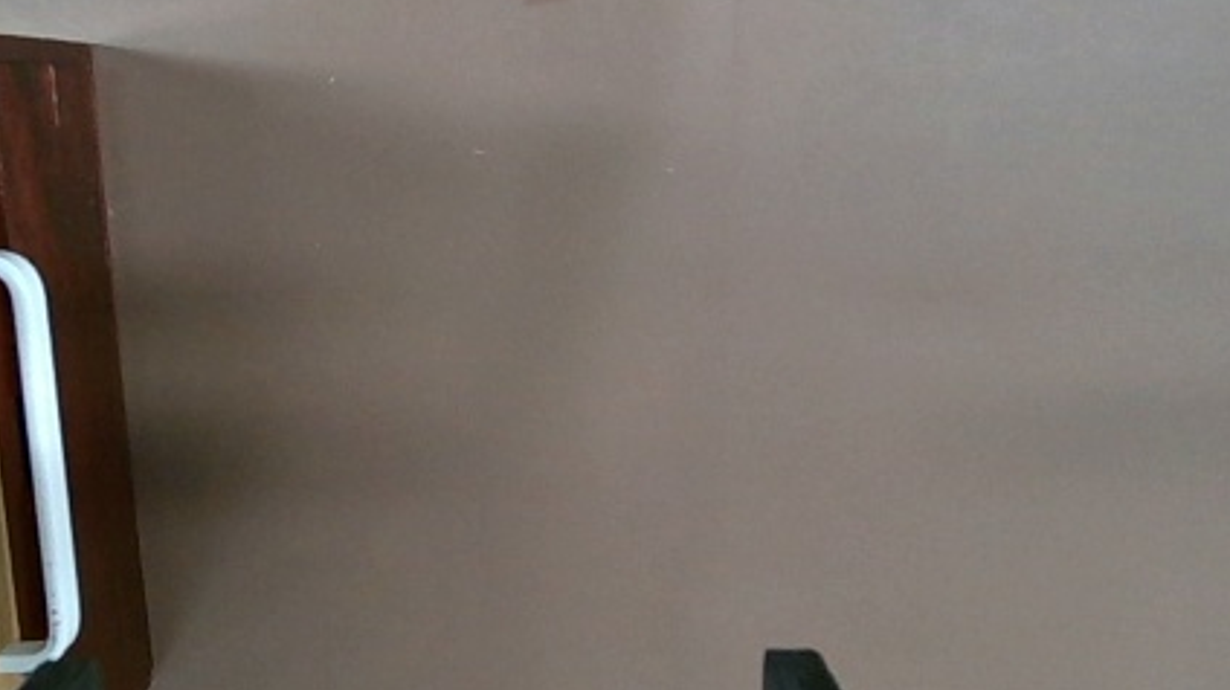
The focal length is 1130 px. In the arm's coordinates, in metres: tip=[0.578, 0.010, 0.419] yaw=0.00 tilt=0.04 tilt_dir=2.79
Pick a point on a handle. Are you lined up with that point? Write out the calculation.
Handle: pixel (33, 445)
Spot straight below the gripper: (507, 235)
Gap right in the picture ~ -0.180 m
Gap up in the picture ~ -0.060 m
Picture right, in the arm's axes = (cos(yaw), sin(yaw)) = (cos(0.00), sin(0.00)) = (1.000, 0.000)
Picture up, in the arm's axes = (-sin(yaw), cos(yaw)) = (0.000, 1.000)
Move = gap right * picture right + gap up * picture up = -0.180 * (1.000, 0.000) + (-0.060) * (0.000, 1.000) = (-0.180, -0.060) m
New position = tip + move = (0.578, 0.010) + (-0.180, -0.060) = (0.398, -0.050) m
Length of the move = sqrt((-0.180)**2 + (-0.060)**2) = 0.190 m
Lined up (within 0.02 m)? 0.190 >= 0.02, so no
